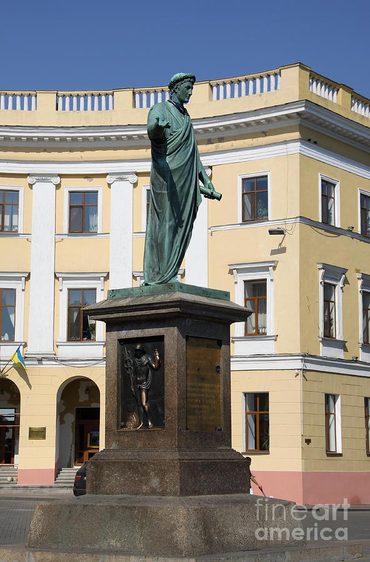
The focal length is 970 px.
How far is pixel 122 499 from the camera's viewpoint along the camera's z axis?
10414 millimetres

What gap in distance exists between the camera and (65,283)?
34312mm

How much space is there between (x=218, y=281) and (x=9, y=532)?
1712cm

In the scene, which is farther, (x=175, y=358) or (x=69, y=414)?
(x=69, y=414)

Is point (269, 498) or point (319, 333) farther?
point (319, 333)

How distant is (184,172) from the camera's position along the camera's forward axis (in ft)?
39.8

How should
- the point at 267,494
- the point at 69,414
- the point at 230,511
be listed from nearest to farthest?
the point at 230,511, the point at 267,494, the point at 69,414

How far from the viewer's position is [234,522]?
10.2 meters

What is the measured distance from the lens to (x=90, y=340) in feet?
112

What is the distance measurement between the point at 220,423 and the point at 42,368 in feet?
76.0

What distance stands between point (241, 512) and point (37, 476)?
23.8 metres

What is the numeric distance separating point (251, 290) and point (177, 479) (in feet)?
73.8

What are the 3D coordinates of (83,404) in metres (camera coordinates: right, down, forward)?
(-3.70, 4.52, 35.50)

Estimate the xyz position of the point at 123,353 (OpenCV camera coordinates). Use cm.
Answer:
(-72, 85, 1146)

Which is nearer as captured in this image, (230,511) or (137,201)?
(230,511)

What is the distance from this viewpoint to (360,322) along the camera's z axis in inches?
1330

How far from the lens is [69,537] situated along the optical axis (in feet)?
34.0

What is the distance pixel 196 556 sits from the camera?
948cm

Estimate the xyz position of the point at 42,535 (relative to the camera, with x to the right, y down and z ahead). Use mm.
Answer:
(-1545, 2767, 10586)

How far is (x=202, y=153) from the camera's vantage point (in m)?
34.0

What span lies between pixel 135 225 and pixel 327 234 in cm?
673

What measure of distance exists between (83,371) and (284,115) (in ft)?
36.5

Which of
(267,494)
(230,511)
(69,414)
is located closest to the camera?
(230,511)
